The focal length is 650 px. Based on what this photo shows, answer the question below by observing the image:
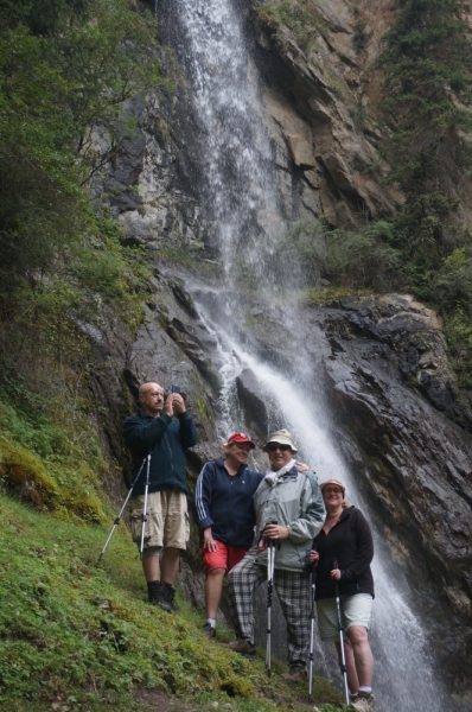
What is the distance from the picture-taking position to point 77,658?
3.60 meters

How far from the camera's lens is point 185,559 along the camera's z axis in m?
8.88

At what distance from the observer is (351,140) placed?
24234mm

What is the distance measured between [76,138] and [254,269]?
996 cm

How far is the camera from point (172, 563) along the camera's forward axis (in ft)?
18.3

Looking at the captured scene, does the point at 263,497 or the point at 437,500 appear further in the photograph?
the point at 437,500

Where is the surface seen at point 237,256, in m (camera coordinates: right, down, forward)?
(0.06, -3.13, 20.62)

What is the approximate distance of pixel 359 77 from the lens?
2730cm

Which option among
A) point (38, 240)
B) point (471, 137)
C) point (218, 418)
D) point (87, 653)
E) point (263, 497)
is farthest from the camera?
point (471, 137)

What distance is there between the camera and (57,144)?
9852 millimetres

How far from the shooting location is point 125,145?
19.1 metres

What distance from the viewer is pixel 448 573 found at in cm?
1284

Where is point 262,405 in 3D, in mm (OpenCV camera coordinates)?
(552, 1019, 13500)

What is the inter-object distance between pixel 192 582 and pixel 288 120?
65.0ft

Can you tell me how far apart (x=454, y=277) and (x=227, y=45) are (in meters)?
12.4

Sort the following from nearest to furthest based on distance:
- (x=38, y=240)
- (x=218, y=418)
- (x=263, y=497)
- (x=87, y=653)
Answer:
(x=87, y=653), (x=263, y=497), (x=38, y=240), (x=218, y=418)

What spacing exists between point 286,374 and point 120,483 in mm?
7520

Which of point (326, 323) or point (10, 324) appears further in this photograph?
point (326, 323)

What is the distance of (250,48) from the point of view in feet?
80.4

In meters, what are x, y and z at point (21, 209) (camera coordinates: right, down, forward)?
(-2.63, -1.80, 8.01)

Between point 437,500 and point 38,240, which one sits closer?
point 38,240

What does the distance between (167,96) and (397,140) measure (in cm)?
791

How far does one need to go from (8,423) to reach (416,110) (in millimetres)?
20460
